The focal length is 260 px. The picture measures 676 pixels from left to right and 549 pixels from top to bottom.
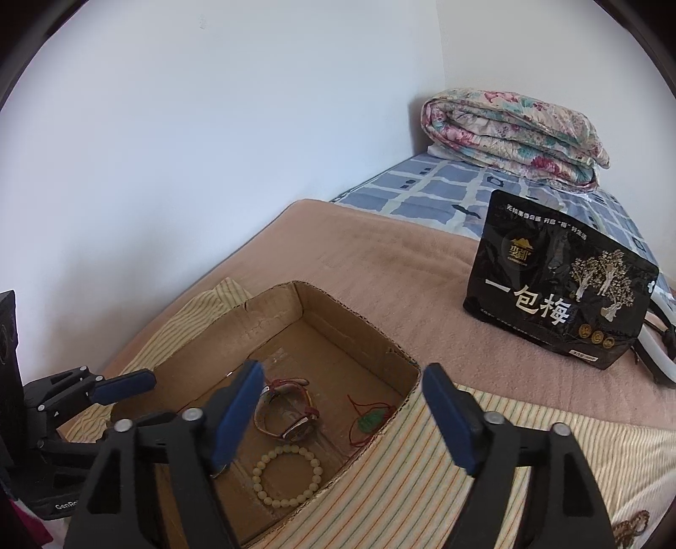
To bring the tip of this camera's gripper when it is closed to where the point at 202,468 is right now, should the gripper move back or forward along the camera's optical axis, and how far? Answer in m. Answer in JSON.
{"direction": "back", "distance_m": 0.078}

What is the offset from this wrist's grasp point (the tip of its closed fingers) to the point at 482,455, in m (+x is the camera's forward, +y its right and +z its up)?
(-0.072, 0.041, -0.012)

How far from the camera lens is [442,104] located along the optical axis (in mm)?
691

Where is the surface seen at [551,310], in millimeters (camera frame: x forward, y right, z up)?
(213, 231, -18)

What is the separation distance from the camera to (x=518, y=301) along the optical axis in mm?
235

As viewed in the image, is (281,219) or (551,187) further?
(551,187)

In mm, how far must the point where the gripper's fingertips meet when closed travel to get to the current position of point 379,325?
173

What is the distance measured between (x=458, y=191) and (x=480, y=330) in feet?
1.567

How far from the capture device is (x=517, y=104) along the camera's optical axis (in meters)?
0.537

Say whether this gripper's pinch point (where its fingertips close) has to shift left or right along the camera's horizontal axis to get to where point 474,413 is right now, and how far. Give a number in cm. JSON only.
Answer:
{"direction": "right", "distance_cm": 4.5}

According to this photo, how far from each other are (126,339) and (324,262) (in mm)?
363

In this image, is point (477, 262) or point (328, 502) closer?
point (328, 502)

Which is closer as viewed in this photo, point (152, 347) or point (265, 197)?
point (152, 347)

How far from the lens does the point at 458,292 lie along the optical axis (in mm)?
320

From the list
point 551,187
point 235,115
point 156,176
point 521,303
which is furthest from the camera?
point 551,187

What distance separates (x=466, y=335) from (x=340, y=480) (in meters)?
0.202

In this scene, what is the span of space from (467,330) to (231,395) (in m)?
0.267

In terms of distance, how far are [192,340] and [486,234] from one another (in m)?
0.315

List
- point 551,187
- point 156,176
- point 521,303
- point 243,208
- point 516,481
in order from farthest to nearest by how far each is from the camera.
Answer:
point 551,187 → point 243,208 → point 156,176 → point 521,303 → point 516,481

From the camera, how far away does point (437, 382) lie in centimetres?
9.4

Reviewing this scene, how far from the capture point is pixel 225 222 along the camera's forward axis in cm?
42.3

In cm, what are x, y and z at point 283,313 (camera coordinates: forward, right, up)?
(28.3, -6.2, -2.2)

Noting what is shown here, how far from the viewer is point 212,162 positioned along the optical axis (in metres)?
0.354

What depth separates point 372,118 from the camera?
0.636m

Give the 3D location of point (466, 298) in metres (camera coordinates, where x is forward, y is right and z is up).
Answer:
(0.299, 0.159, -0.006)

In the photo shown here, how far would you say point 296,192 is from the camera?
1.749ft

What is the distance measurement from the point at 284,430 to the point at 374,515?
0.344ft
